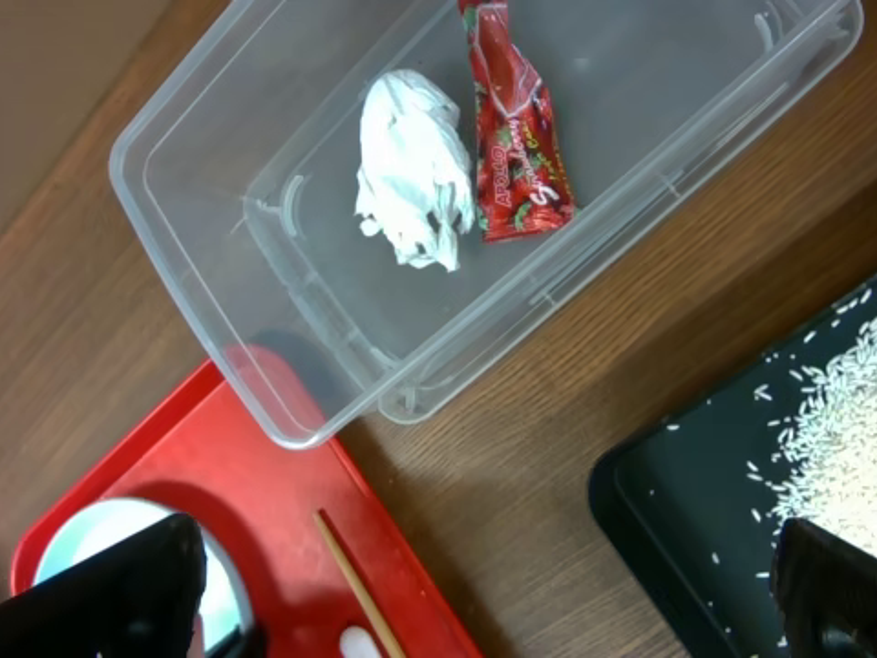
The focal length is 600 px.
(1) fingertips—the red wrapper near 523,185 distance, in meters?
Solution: 0.23 meters
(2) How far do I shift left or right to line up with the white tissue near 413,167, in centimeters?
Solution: Left by 4 centimeters
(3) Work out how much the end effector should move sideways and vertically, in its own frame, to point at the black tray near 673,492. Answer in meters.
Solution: Right by 0.09 meters / down by 0.13 meters
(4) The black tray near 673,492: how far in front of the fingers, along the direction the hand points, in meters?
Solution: 0.17 meters
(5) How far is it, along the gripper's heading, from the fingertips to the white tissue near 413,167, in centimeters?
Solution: 25 centimeters
